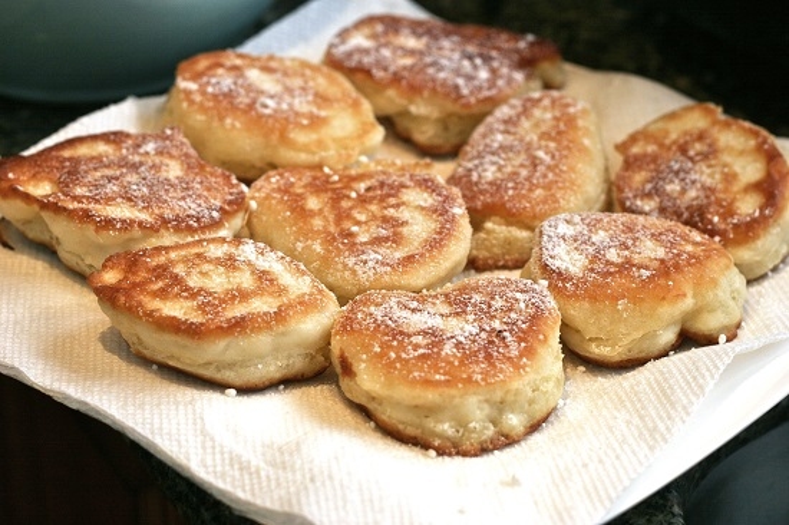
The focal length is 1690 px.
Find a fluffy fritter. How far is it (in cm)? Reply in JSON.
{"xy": [220, 310], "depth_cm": 54.4}
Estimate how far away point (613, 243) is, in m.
0.584
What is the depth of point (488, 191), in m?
0.625
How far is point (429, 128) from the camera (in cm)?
68.1
